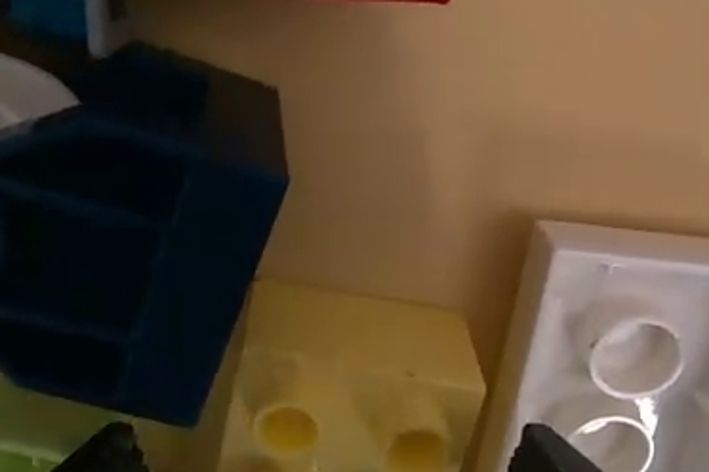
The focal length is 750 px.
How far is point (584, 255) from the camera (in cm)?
10.0
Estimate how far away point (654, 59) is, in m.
0.098
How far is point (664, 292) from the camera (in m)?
0.102
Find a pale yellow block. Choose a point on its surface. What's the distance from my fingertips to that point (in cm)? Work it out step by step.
Where the fingertips would meet: at (325, 467), depth ≈ 9.5 cm
Pale yellow block: at (357, 391), depth ≈ 9.6 cm
Ahead = object depth - fingertip depth = 9.6 - 9.5 = 0.1 cm
Right of the fingertips ≈ 0.4 cm
Down from the fingertips ≈ -1.0 cm
Total distance = √(ahead² + right² + down²) = √(0.1² + 0.4² + (-1.0)²) = 1.1 cm
